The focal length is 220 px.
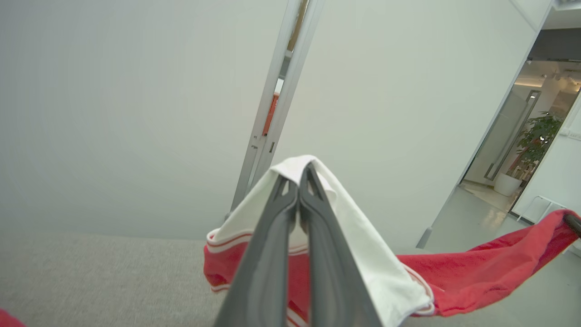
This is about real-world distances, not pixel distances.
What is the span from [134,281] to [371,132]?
73.2cm

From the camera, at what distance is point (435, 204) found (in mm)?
1071

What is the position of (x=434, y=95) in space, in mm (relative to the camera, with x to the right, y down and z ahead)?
(527, -224, 803)

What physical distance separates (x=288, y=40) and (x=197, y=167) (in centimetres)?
43.2

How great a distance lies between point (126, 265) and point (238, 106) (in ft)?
1.410

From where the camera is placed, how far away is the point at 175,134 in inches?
22.90

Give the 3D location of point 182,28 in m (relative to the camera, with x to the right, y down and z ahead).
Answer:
(-0.247, -0.292, 0.498)

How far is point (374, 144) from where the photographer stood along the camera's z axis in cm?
79.5

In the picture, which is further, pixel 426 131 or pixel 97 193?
pixel 426 131

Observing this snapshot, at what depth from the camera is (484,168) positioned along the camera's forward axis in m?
3.756

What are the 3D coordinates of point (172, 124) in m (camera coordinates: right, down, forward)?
(-0.305, -0.083, 0.569)

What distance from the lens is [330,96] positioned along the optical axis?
0.669 meters

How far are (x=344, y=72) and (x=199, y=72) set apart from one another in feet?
1.316

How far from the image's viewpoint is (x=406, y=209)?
1.009 meters

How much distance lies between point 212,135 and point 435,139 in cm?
85.6

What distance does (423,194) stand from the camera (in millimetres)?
1008

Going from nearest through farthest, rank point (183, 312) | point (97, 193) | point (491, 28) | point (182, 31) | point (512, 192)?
point (183, 312)
point (182, 31)
point (97, 193)
point (491, 28)
point (512, 192)

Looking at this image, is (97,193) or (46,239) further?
(97,193)

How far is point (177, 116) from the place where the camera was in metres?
0.566

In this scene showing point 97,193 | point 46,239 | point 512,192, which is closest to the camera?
point 46,239

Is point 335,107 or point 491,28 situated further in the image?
point 491,28

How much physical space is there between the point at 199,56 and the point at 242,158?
0.292 meters

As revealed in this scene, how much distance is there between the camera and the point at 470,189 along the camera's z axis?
3.726 metres
